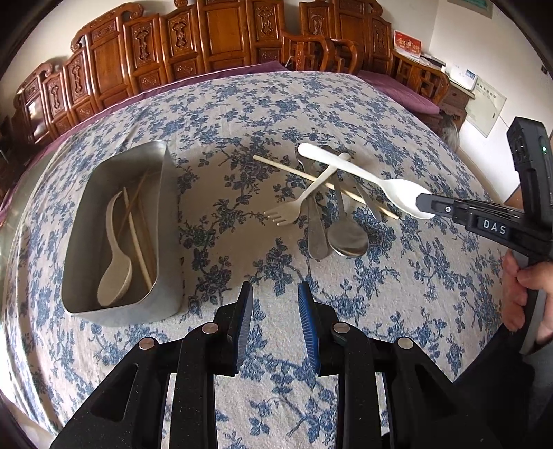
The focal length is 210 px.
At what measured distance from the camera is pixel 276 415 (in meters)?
0.12

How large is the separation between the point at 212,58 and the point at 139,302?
127.6cm

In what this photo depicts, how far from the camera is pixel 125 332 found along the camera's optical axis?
0.500 ft

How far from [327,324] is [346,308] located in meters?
0.11

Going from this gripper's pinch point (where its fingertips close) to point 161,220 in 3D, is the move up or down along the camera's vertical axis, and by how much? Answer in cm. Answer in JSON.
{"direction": "up", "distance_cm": 4.7}

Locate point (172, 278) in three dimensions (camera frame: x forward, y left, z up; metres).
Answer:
(0.155, 0.084, -0.035)

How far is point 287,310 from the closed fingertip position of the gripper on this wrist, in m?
0.05

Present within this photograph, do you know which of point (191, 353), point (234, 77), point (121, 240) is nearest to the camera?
point (191, 353)

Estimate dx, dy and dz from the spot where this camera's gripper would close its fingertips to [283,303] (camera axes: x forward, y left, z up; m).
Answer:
(0.047, -0.006, -0.024)

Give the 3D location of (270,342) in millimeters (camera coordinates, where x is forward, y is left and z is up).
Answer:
(159, 5, -88)

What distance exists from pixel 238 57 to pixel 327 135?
3.440 feet

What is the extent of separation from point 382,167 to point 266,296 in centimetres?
24.8

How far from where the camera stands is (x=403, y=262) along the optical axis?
198mm

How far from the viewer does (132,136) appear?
33.2 centimetres

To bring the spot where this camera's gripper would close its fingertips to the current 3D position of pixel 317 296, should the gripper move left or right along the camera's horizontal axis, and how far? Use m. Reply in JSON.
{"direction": "right", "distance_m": 0.037}

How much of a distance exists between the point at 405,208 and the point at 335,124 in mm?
229

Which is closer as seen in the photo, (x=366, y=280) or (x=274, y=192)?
(x=366, y=280)

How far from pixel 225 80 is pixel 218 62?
2.202 ft

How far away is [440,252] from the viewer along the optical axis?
0.669 ft

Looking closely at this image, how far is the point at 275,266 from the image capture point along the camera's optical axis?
7.71 inches

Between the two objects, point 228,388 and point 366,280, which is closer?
point 228,388

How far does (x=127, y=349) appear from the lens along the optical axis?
14.4 cm

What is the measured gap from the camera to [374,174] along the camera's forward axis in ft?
0.88

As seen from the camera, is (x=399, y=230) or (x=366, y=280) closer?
(x=366, y=280)

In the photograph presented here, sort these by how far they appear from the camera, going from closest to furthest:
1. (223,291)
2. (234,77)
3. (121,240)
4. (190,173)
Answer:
(223,291)
(121,240)
(190,173)
(234,77)

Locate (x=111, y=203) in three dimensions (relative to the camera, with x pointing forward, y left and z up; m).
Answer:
(0.207, 0.208, 0.040)

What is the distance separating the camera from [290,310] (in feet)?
0.57
